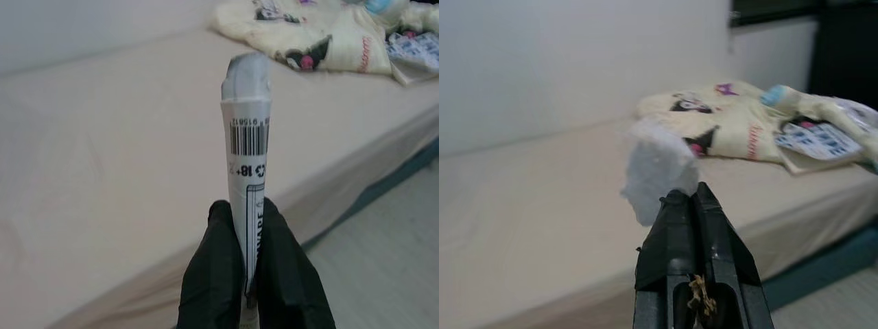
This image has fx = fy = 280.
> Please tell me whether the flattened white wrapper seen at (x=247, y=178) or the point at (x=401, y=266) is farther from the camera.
The point at (x=401, y=266)
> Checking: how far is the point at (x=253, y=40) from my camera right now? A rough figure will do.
Roughly 955 mm
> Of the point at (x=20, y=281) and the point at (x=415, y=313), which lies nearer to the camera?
The point at (x=20, y=281)
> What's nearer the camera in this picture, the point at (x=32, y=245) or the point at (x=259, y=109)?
The point at (x=259, y=109)
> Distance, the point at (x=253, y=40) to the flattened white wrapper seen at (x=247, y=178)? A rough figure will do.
Roughly 979 mm
